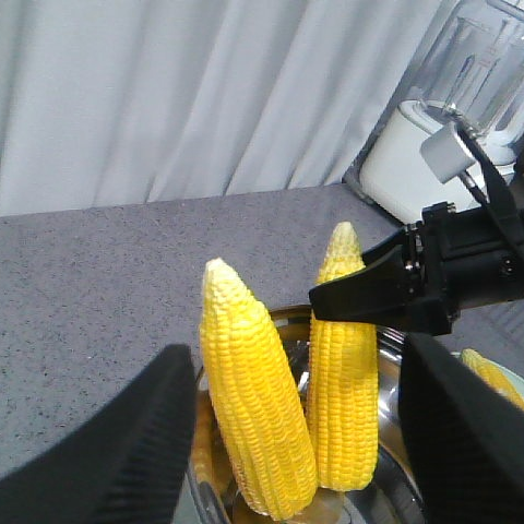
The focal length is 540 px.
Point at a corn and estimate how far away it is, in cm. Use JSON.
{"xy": [254, 395], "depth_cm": 28.4}
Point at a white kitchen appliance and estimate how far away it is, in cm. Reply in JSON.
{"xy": [495, 60], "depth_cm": 82.2}
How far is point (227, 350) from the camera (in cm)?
27.3
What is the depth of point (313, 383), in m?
0.367
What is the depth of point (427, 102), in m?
0.870
